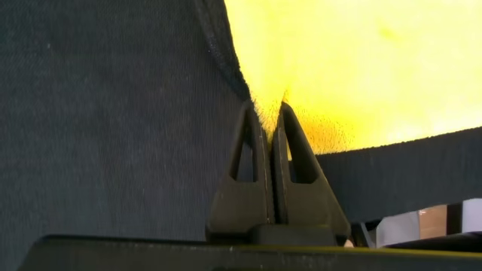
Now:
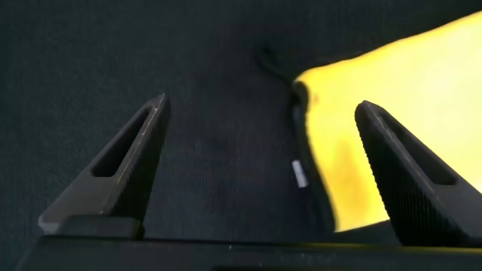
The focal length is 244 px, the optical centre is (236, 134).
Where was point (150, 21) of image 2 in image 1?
out of view
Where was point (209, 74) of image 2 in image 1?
out of view
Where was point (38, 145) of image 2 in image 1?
out of view
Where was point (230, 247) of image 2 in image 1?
on the gripper
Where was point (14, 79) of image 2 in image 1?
out of view
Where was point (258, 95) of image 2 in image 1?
out of view
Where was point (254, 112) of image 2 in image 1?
out of view
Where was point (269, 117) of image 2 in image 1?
out of view
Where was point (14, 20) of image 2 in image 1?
out of view
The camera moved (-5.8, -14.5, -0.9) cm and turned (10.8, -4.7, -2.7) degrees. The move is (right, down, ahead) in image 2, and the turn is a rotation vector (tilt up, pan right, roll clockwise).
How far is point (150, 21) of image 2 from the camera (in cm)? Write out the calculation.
Same point in image 1: out of view, so can't triangulate
Depth ≈ 21.8 cm
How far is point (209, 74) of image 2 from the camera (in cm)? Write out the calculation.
Same point in image 1: out of view, so can't triangulate
Depth ≈ 21.5 cm
